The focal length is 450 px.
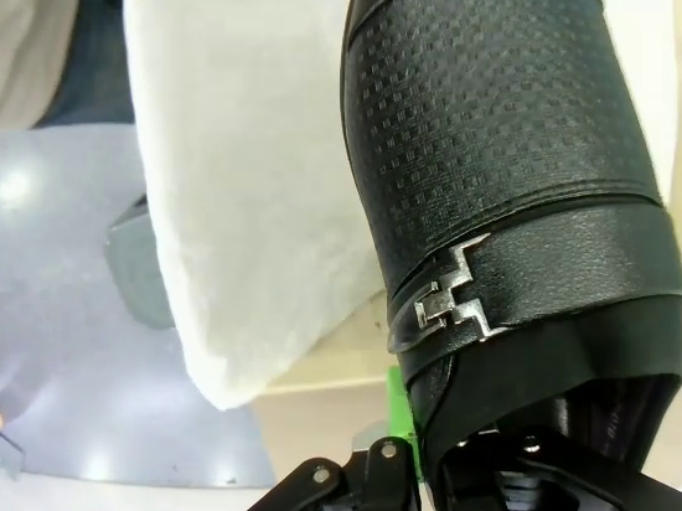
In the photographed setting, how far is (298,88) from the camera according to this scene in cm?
28.9

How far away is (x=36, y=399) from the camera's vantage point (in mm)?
1583

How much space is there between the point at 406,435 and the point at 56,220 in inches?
59.84

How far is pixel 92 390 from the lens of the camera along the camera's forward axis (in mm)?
1540

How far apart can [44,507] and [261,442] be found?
5.169 feet

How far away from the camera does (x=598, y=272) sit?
8.6cm

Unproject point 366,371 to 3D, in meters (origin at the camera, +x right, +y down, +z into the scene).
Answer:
(0.015, 0.071, 0.268)

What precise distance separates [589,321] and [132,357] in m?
1.639

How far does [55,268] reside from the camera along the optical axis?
1.348m

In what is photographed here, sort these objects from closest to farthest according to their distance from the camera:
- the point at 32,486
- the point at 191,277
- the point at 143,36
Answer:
the point at 143,36 → the point at 191,277 → the point at 32,486

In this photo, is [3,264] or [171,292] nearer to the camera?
[171,292]

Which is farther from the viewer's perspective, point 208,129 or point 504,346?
point 208,129

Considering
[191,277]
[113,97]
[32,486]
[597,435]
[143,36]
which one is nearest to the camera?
[597,435]

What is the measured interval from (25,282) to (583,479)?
1.771 metres

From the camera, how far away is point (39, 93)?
0.384 metres

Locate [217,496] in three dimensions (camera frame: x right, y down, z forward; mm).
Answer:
(-543, 1043, 1714)

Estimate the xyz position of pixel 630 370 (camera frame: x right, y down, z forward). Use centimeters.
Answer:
(6.5, 2.5, 8.4)

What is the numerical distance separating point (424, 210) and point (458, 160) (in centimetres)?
1.5

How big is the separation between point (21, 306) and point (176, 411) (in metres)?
0.734

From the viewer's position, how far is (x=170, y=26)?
21.1 centimetres

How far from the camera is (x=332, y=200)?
0.329 meters

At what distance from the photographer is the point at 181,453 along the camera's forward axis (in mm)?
1643
